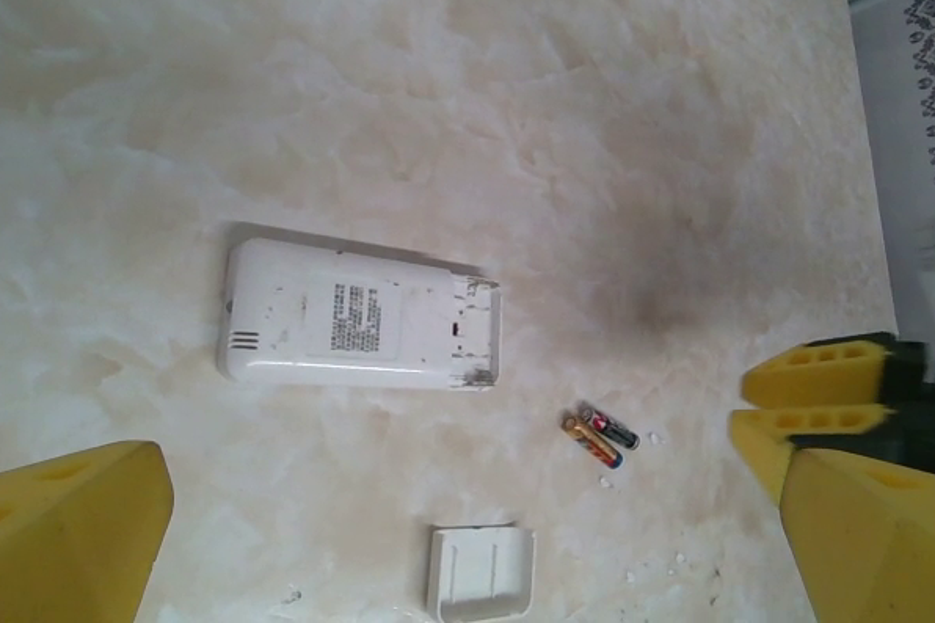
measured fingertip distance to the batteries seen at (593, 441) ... 253 mm
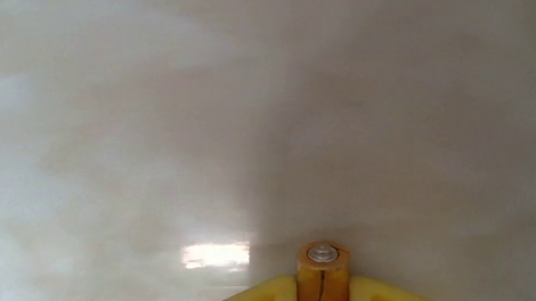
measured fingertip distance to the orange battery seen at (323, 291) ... 12 mm
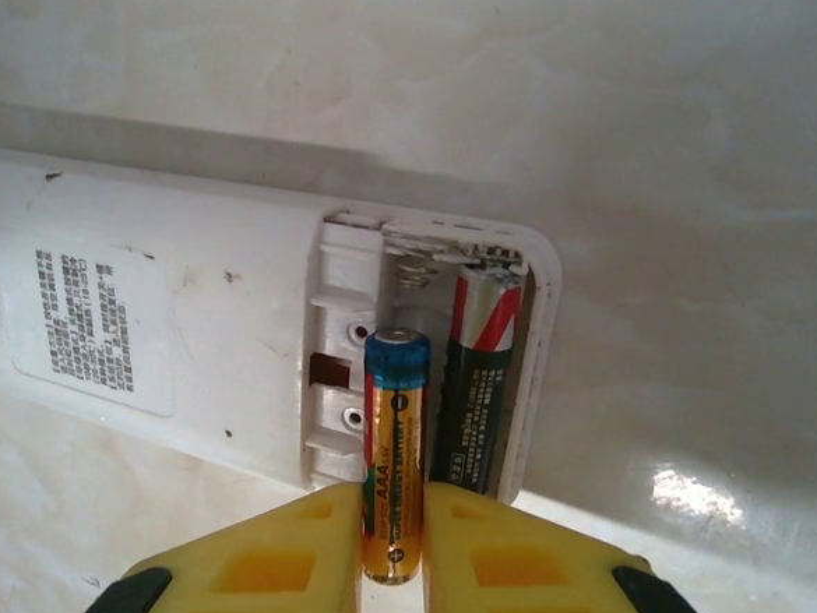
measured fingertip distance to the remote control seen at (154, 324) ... 52 mm
